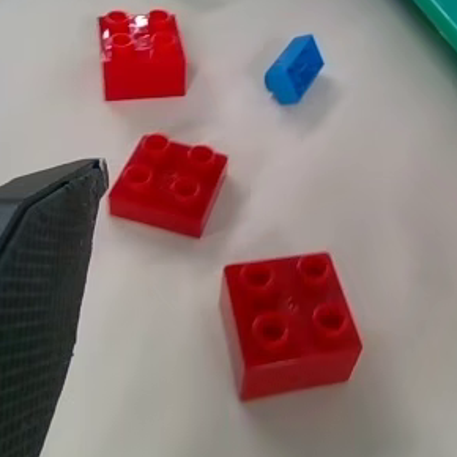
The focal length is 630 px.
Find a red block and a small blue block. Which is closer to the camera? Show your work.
Red block: pixel (289, 320), depth ≈ 16.0 cm
Small blue block: pixel (298, 63), depth ≈ 25.3 cm
Compare the depths: 16.0 < 25.3
Answer: red block
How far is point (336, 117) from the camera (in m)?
0.25
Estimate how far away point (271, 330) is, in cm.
15.8
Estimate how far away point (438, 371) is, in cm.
17.5
